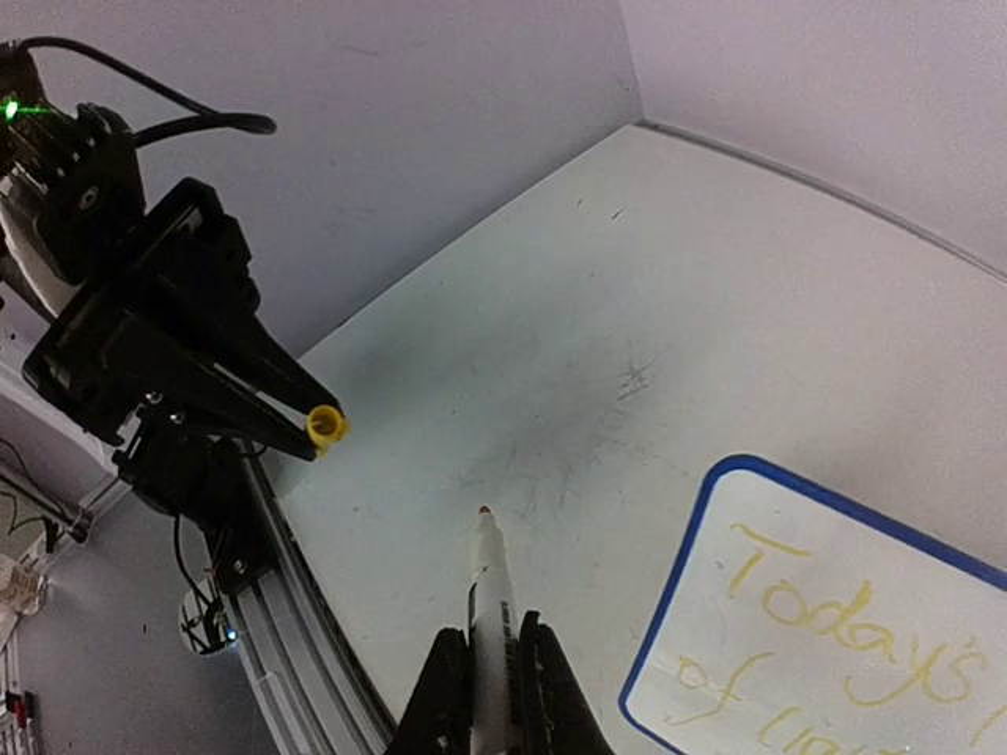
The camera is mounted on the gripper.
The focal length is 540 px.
### which is nearer, the white marker or the whiteboard at 820,628
Tell me briefly.
Closer: the white marker

### Tell me the width of the yellow cap in the real world. A rough figure will do. Tell me briefly.
Maybe 13 mm.

### What's the distance to the yellow cap from the camera position? A rough figure will do. Tell me briefly.
175 mm, roughly.

